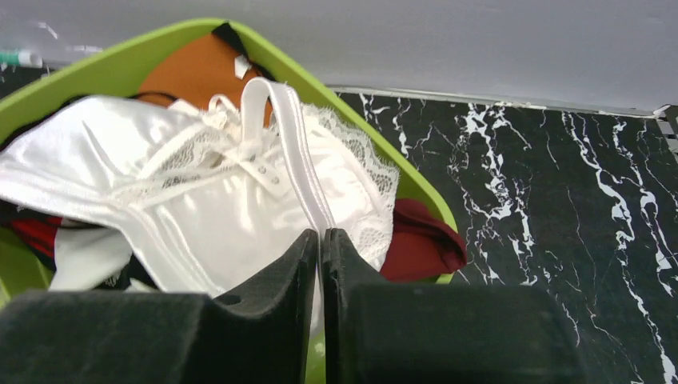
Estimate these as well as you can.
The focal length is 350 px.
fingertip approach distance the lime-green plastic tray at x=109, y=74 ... 0.214 metres
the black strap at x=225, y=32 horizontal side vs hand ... left
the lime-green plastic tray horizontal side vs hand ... left
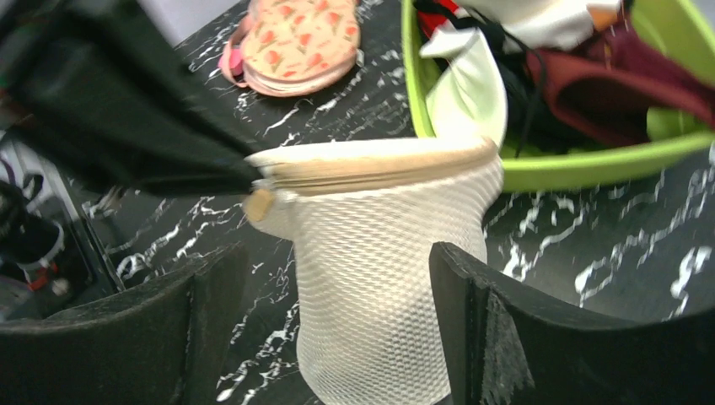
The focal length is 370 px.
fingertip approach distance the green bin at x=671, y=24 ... 0.292 metres
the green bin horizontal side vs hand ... right
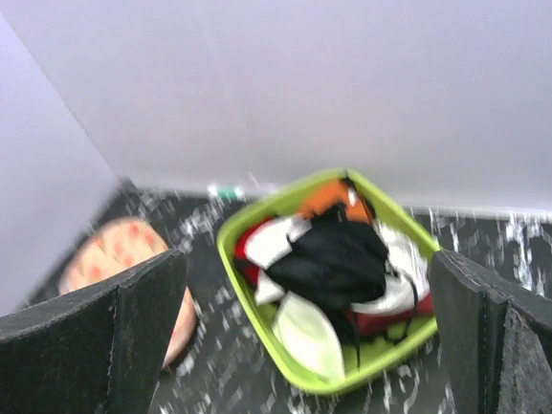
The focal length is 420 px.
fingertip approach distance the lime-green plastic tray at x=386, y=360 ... 0.094 metres
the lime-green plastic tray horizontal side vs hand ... right
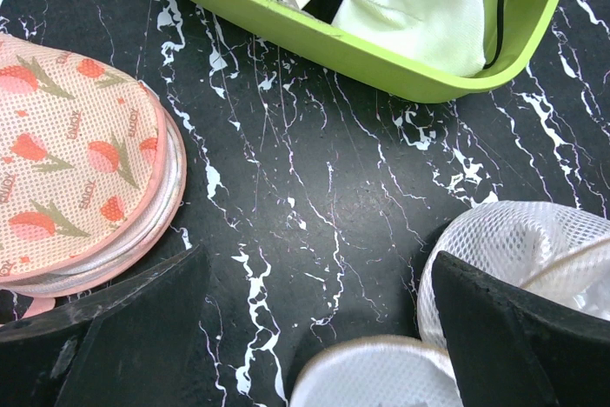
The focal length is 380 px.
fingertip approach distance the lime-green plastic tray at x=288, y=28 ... 0.207 metres
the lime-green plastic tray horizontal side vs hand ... left
